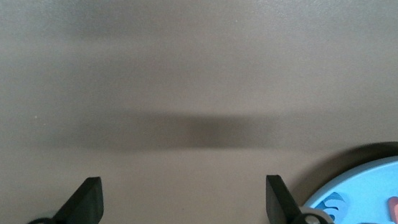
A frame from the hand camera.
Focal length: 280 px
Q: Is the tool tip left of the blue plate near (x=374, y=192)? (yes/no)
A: Yes
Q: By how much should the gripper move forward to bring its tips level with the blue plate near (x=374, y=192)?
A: 56 millimeters
